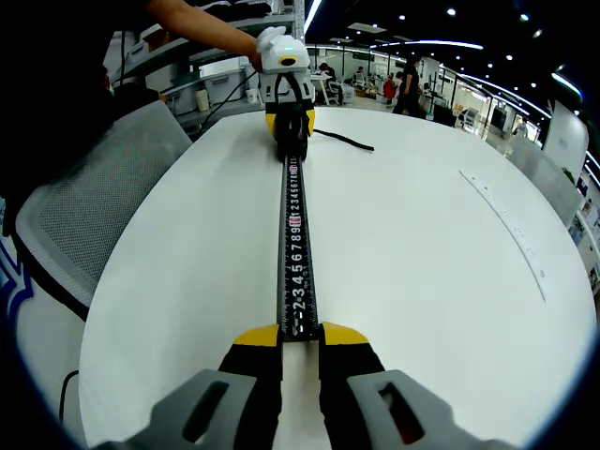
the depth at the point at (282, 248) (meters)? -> 0.158m.
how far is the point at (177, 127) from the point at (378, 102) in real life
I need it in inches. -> 217.9in.
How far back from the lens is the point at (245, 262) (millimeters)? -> 169mm.
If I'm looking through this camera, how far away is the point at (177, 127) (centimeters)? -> 36.2cm.
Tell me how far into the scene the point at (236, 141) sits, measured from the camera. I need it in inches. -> 14.8in.
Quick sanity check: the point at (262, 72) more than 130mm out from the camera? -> Yes.
